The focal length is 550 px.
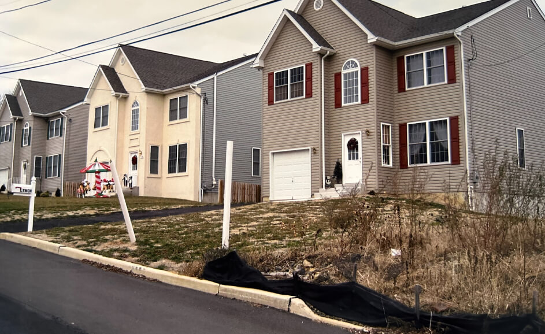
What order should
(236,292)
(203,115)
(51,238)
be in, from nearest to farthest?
(236,292) < (51,238) < (203,115)

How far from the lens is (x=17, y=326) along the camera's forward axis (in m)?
6.84

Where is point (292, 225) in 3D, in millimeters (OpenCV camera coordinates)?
(475, 1403, 13188)

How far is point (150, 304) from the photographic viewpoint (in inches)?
321

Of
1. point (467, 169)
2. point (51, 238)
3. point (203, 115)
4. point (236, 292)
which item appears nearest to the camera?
point (236, 292)

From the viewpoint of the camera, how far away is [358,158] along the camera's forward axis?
71.4 feet

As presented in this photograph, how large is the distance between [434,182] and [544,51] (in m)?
9.29

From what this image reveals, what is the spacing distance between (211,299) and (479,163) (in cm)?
1410

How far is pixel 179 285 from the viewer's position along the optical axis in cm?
959

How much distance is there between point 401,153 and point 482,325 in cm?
1597

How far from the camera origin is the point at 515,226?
28.8ft

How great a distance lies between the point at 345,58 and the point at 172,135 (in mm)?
12661

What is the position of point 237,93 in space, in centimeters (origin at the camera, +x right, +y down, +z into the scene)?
(-205, -435, 3222)

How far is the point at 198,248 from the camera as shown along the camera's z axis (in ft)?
39.1

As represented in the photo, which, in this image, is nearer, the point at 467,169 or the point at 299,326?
the point at 299,326

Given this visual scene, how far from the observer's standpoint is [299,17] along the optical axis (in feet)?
79.2

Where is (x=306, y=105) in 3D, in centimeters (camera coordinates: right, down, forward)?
(142, -261, 2317)

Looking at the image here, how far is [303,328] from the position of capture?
7.02m

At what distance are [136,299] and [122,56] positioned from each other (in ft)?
90.4

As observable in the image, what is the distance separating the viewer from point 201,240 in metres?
12.9

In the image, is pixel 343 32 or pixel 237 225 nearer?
pixel 237 225

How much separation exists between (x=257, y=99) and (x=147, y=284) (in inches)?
966

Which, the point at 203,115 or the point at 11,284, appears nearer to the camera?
the point at 11,284
